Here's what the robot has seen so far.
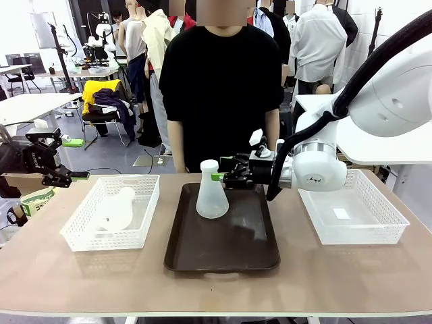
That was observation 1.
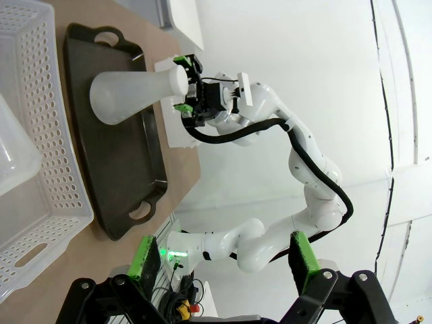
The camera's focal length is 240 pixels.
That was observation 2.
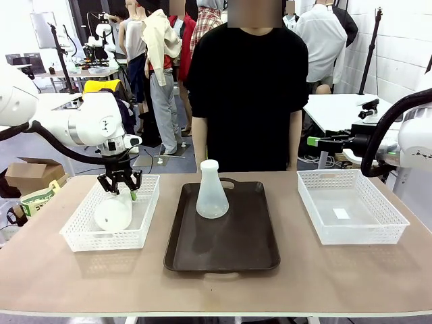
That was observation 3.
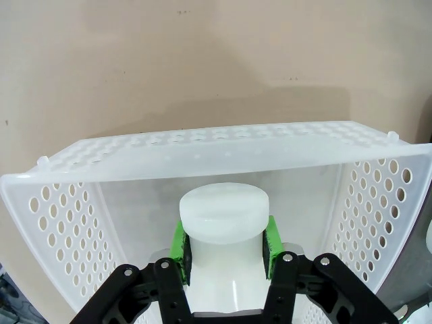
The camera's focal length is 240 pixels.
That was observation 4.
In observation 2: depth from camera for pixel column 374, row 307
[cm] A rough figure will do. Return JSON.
{"result_cm": 7}
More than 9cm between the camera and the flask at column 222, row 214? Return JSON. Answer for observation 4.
{"result": true}
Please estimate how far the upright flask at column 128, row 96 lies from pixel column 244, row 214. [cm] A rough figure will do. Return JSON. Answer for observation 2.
{"result_cm": 156}
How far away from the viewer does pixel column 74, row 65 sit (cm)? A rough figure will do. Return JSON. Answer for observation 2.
{"result_cm": 35}
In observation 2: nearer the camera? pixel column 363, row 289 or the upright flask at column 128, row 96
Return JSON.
{"result": "pixel column 363, row 289"}
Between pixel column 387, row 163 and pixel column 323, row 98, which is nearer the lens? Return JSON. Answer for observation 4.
{"result": "pixel column 387, row 163"}
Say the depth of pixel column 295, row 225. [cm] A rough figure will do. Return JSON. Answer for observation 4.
{"result_cm": 19}
